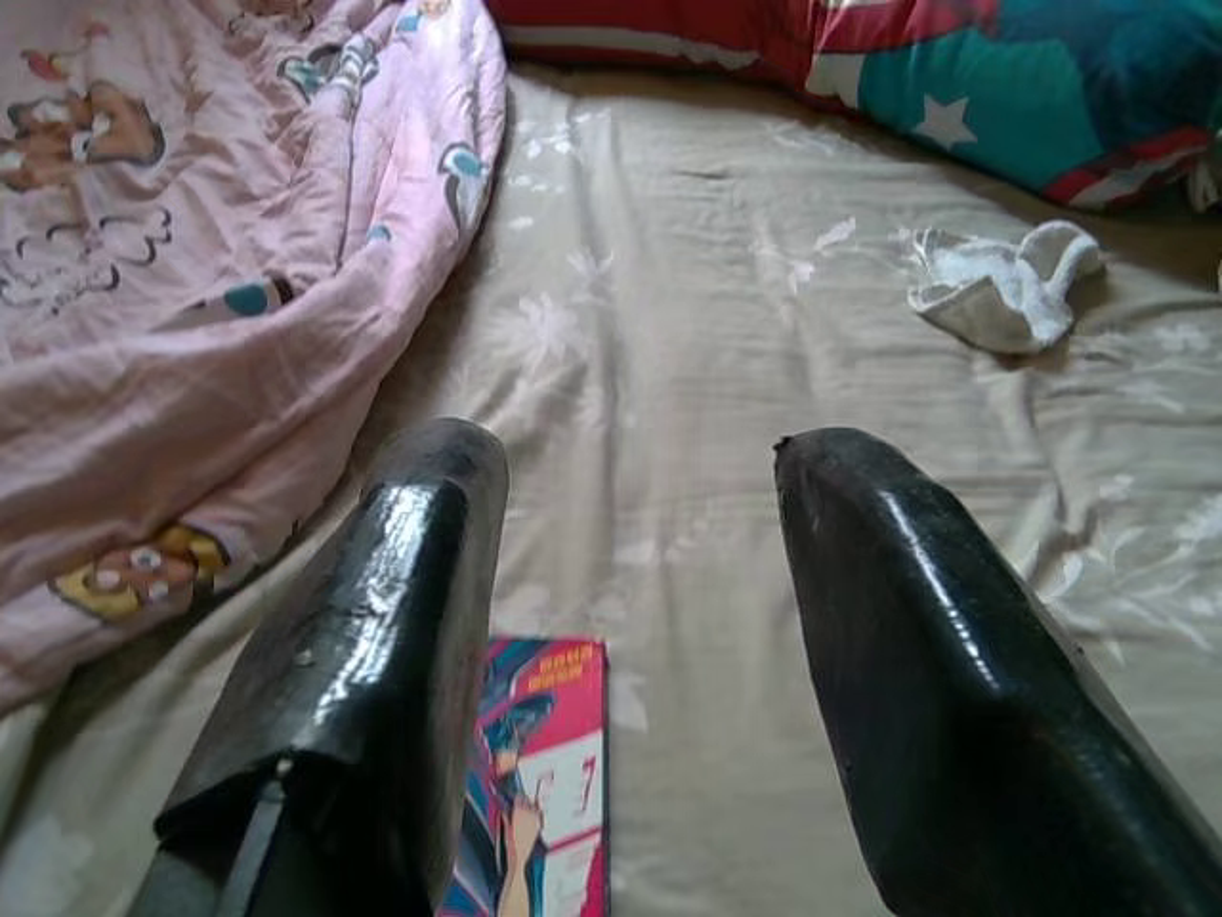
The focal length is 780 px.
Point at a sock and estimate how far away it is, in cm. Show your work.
Position in the image: (1005, 287)
Edge pixels: (907, 297), (1071, 285)
Apparent size = √((1071 − 907)² + (297 − 285)²) = 164 px
Actual size ≈ 14.6 cm
Distance = focal length × actual size ÷ apparent size = 780 × 14.6 ÷ 164 = 69.4 cm
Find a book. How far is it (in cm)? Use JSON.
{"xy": [537, 782], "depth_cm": 36.6}
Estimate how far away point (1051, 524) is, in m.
0.519
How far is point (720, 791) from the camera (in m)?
0.379
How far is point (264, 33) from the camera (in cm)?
93.2
